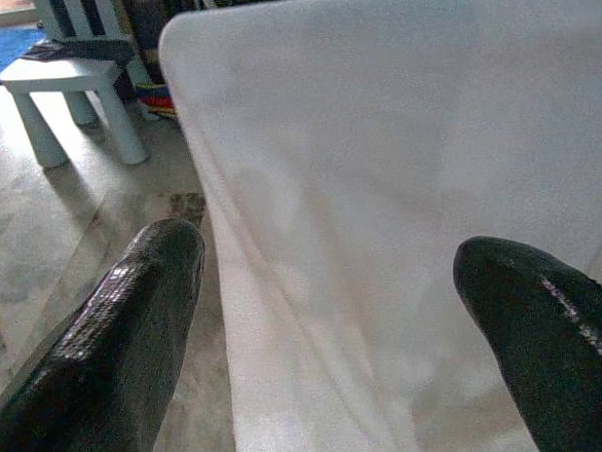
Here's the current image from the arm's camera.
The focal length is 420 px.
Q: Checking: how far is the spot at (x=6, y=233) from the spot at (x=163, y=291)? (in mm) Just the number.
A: 1221
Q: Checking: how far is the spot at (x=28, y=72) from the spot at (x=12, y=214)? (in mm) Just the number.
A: 365
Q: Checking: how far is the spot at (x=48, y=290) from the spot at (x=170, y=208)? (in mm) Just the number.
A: 327
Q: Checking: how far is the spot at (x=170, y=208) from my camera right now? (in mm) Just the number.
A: 1084
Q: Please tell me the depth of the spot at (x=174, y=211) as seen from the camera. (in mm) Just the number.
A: 1074
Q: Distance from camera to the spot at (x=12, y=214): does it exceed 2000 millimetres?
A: Nope
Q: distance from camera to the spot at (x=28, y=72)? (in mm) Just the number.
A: 1059
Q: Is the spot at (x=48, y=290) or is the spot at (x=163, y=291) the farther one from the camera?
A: spot at (x=48, y=290)
